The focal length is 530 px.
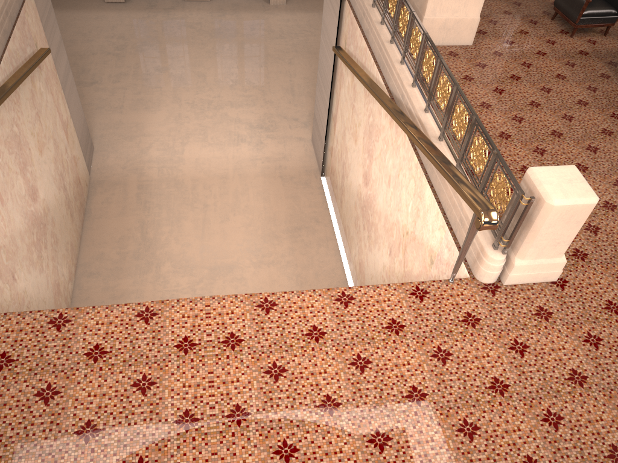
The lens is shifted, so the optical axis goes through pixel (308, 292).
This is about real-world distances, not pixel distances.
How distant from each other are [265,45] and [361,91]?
6517 mm

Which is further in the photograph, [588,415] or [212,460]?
[588,415]

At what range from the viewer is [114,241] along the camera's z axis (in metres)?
8.07

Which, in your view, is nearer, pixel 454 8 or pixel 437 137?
pixel 437 137

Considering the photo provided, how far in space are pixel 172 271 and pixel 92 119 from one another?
4.20 meters

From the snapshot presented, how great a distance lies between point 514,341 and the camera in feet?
12.2

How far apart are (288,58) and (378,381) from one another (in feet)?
33.7

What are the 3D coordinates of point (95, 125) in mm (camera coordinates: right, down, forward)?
(-3948, -3101, 9840)

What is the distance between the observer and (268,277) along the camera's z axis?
25.7 ft

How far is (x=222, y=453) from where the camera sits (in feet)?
10.1

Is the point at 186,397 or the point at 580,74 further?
the point at 580,74

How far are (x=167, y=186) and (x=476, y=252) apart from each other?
247 inches

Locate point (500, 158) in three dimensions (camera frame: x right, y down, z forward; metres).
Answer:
(1.35, -0.95, 3.75)

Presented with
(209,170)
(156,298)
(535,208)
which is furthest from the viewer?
(209,170)

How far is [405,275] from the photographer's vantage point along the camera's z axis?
554 centimetres

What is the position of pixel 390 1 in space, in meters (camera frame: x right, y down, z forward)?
(0.89, -3.18, 5.81)

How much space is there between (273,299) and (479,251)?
1587 millimetres

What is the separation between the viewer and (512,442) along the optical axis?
128 inches

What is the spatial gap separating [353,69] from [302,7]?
8.74 metres

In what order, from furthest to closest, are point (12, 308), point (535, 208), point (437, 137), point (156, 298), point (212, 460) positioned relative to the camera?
1. point (156, 298)
2. point (12, 308)
3. point (437, 137)
4. point (535, 208)
5. point (212, 460)

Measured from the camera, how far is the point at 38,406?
3.18 metres

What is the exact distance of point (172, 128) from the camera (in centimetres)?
994

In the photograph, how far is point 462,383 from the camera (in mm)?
3491
